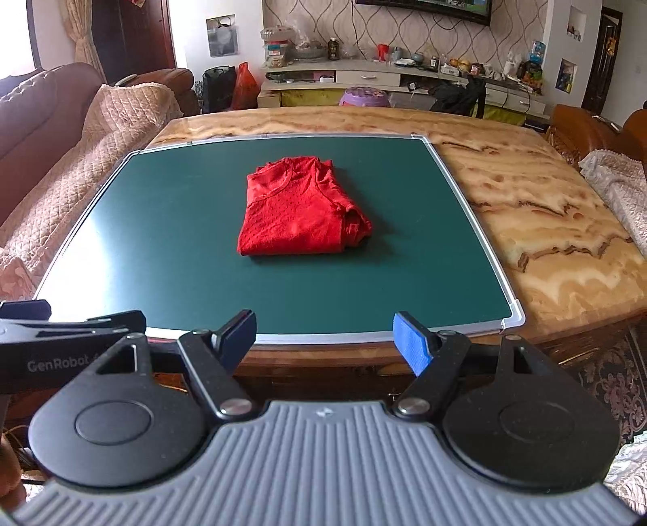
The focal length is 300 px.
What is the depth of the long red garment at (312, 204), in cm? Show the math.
Real size ≈ 19.0 cm
Edges: (246, 206), (354, 203)
Size in the image = √((354 − 246)² + (206 − 203)²) = 108 px
Depth = focal length × real size ÷ size in the image = 300 × 19.0 ÷ 108 = 52.8 cm
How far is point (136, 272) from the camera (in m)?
0.45
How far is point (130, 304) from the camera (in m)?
0.40
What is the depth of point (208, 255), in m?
0.48
